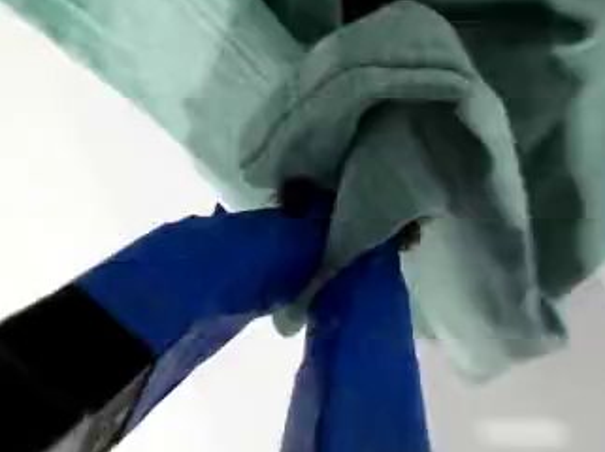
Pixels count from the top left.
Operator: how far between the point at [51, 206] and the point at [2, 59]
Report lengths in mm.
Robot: 45 millimeters.
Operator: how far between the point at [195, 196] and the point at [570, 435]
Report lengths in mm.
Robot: 123 millimeters.
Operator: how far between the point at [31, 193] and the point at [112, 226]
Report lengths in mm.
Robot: 29 millimeters.
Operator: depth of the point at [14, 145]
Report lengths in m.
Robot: 0.286 meters.
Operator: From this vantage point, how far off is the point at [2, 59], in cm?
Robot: 27.7 centimeters.
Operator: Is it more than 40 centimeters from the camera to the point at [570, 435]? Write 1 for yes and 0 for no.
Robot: 0
